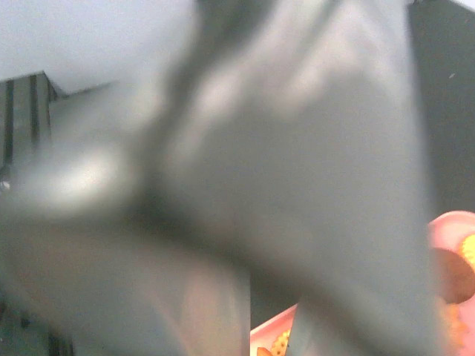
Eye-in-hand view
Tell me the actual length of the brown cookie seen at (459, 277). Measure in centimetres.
4.0 cm
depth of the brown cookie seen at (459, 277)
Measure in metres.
0.246 m
